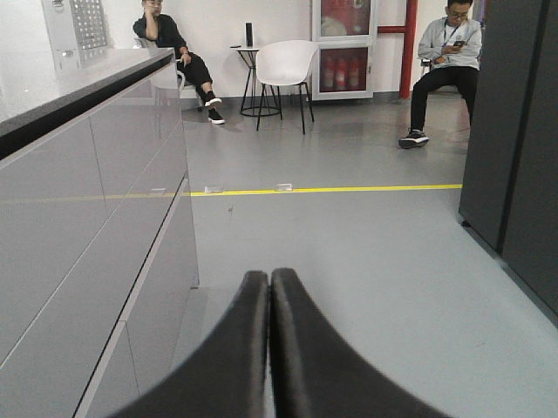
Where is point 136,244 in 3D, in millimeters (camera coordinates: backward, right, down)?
(-916, -276, 117)

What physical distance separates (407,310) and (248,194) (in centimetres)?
127.2

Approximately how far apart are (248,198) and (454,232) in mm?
1116

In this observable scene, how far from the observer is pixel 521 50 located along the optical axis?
158.5 centimetres

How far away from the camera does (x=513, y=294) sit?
1619mm

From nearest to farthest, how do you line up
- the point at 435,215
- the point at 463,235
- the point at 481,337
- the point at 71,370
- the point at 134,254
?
the point at 71,370
the point at 134,254
the point at 481,337
the point at 463,235
the point at 435,215

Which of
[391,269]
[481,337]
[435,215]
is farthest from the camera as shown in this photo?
[435,215]

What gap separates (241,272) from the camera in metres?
1.81

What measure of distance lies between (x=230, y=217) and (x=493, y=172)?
1267mm

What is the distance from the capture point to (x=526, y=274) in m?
1.62

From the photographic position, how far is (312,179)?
278.5 cm

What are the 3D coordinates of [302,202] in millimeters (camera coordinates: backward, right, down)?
(-2464, 203, 76)

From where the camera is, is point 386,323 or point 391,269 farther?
point 391,269

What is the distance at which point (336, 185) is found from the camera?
8.824 feet

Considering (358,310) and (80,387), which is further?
(358,310)

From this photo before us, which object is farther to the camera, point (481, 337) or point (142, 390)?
point (481, 337)

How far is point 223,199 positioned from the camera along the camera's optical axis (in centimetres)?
253.0

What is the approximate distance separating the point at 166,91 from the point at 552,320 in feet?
4.84

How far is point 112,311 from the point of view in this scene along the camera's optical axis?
2.519ft

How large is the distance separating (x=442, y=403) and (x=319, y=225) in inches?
43.38

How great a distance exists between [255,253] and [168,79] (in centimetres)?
94.6

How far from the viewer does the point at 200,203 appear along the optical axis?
250.0 centimetres

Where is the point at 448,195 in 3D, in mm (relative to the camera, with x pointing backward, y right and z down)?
(-2470, 1039, 36)
